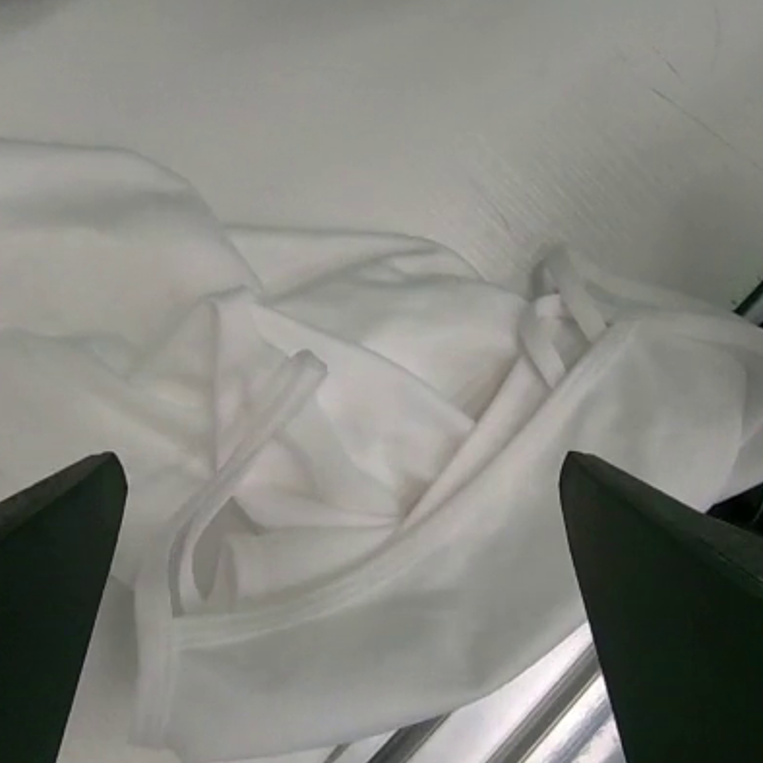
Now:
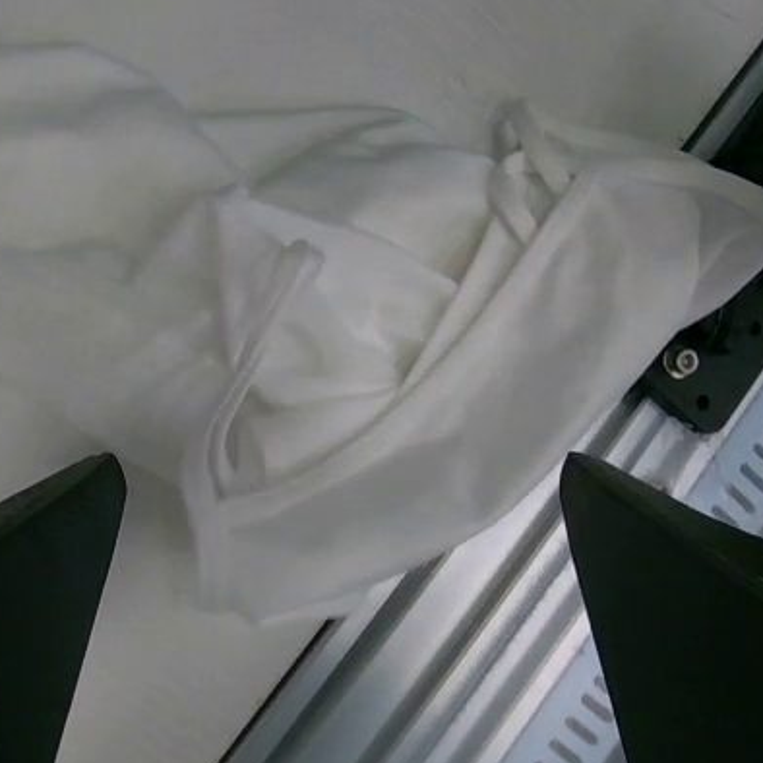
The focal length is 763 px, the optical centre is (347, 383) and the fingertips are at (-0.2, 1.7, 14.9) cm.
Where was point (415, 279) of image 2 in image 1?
[429, 411]
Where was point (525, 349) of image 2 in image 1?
[542, 500]
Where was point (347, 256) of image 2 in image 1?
[357, 377]
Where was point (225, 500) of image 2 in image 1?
[182, 617]
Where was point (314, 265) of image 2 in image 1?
[315, 377]
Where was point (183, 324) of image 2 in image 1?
[176, 426]
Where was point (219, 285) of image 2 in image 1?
[214, 387]
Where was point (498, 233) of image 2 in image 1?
[523, 373]
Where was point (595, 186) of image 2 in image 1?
[632, 336]
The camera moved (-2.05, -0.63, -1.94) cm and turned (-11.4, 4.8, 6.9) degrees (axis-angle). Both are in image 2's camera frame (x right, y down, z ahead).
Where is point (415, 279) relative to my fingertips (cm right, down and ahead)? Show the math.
In image 1: (429, 411)
Lens distortion: small
With the camera's turn undone = (429, 411) rotated by (11.4, -4.8, -6.9) degrees = (359, 252)
Disparity in x = 359 - 415 = -56 px
Pixels from centre = 359 - 347 = 12 px
Depth = (focal length * move right - pixels from centre * move ahead) / disparity = (763 * (-2.05) - 12 * (-1.94)) / (-56) = (-1564.15 - (-23.28)) / (-56) = -1540.87 / (-56) = 27.5 cm
Right of the camera = (x - centre x) * depth / focal length = (415 - 347) * 27.5 / 763 = 2.5 cm
Down from the camera = (y - centre y) * depth / focal length = (279 - 383) * 27.5 / 763 = -3.7 cm
Offset = (right, down, depth) - fingertips = (2.5, -3.7, 27.5) - (-0.2, 1.7, 14.9) = (2.7, -5.4, 12.6) cm
Between the fingers? no
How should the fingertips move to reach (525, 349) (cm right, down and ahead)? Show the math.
In image 1: (542, 500)
Lens distortion: small
With the camera's turn undone = (542, 500) rotated by (11.4, -4.8, -6.9) degrees = (477, 327)
Disparity in x = 477 - 525 = -48 px
Pixels from centre = 477 - 347 = 130 px
Depth = (focal length * move right - pixels from centre * move ahead) / disparity = (763 * (-2.05) - 130 * (-1.94)) / (-48) = (-1564.15 - (-252.2)) / (-48) = -1311.95 / (-48) = 27.3 cm
Right of the camera = (x - centre x) * depth / focal length = (525 - 347) * 27.3 / 763 = 6.4 cm
Down from the camera = (y - centre y) * depth / focal length = (349 - 383) * 27.3 / 763 = -1.2 cm
Offset = (right, down, depth) - fingertips = (6.4, -1.2, 27.3) - (-0.2, 1.7, 14.9) = (6.6, -2.9, 12.4) cm
Between the fingers? no
